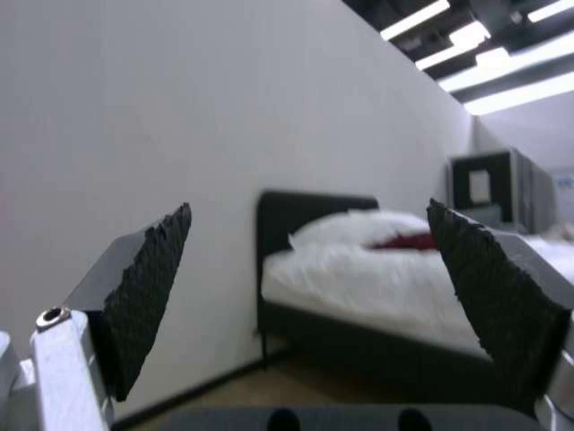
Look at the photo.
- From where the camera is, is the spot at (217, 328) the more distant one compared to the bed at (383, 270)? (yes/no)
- yes
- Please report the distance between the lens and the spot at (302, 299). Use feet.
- 5.0 feet
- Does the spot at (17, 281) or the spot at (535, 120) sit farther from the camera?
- the spot at (535, 120)
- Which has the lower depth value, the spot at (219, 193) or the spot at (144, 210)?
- the spot at (144, 210)
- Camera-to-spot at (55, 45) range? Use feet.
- 3.8 feet
